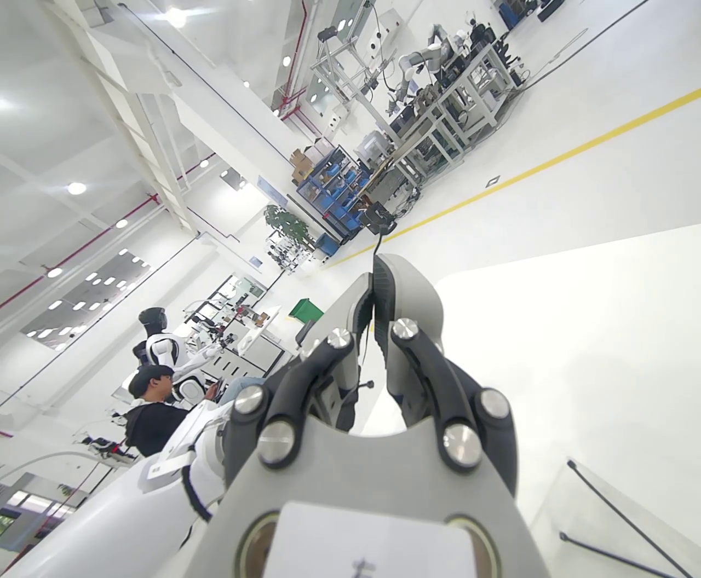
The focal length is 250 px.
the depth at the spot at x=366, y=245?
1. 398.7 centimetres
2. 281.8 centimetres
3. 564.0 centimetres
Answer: 1
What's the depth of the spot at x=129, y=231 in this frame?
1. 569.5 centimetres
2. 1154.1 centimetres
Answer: 1
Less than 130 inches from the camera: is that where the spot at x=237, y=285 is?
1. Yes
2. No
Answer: 2
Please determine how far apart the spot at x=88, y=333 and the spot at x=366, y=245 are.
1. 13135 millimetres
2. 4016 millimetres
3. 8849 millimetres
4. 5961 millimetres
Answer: 4
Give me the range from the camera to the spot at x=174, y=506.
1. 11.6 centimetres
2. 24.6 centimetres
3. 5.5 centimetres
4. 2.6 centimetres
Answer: 2
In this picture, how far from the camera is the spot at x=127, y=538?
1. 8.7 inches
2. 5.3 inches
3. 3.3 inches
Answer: 1
